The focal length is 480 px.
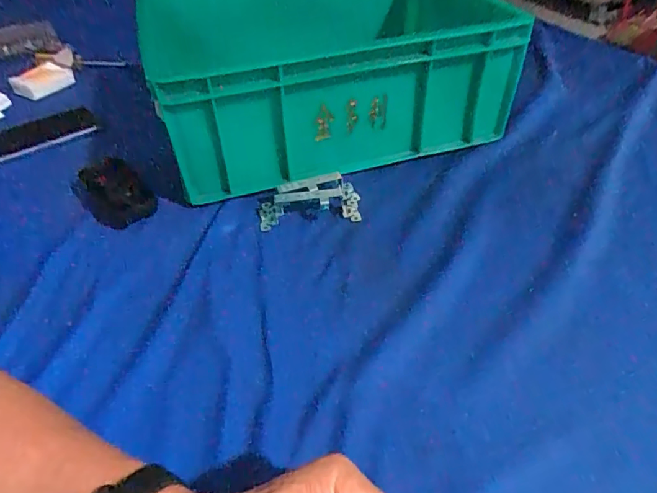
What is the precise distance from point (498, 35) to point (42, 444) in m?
0.526

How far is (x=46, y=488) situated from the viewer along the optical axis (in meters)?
0.261

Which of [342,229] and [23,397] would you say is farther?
[342,229]

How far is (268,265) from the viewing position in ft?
1.693

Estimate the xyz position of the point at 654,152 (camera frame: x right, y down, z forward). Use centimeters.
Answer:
(39.5, -11.4, 59.5)

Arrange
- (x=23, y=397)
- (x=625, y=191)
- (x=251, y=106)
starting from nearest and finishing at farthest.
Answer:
(x=23, y=397)
(x=251, y=106)
(x=625, y=191)

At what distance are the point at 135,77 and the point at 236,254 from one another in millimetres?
416

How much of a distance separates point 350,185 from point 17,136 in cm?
46.2

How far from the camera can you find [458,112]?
1.860 ft

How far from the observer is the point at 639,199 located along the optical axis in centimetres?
53.3

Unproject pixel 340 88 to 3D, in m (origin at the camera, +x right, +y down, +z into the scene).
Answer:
(0.012, -0.159, 0.495)

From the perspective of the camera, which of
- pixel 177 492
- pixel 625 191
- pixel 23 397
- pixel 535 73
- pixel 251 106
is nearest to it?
pixel 177 492

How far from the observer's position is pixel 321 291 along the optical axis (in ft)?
1.684

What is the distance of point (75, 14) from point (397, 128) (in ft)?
1.702

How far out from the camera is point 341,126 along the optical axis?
0.532 m

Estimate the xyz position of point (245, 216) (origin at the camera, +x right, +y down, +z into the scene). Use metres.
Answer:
(-0.090, -0.032, 0.525)

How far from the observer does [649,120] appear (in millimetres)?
647

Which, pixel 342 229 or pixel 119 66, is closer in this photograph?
pixel 342 229

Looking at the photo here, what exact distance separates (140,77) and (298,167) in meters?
0.359

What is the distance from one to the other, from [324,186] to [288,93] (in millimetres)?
100

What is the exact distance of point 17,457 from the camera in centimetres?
27.2

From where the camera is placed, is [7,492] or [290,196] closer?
[7,492]

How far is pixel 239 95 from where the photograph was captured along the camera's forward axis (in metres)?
0.461
